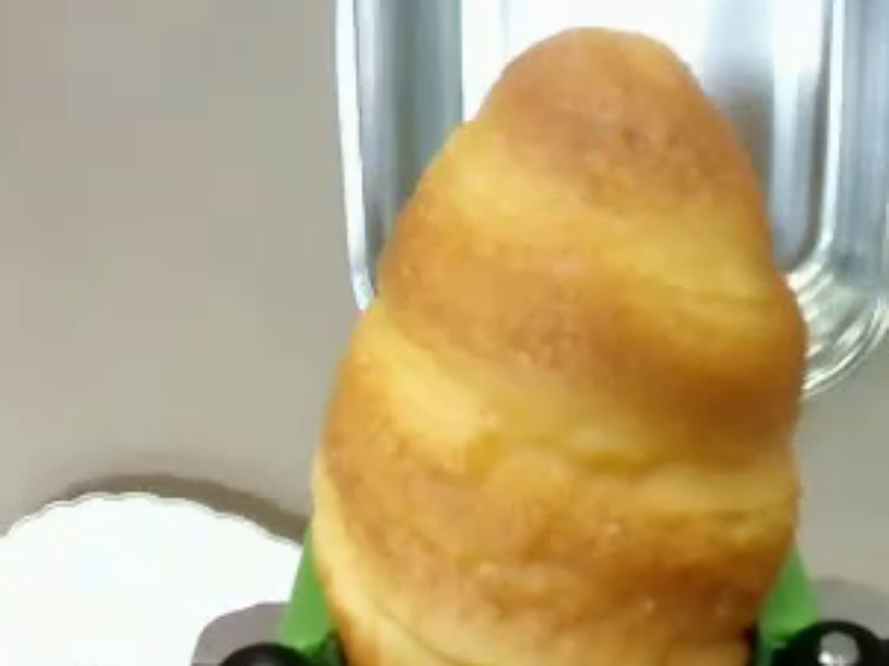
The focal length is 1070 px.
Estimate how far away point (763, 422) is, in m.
0.112
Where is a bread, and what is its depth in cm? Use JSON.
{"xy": [560, 478], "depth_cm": 10.7}
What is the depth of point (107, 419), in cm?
35.1
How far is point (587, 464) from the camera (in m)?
0.107
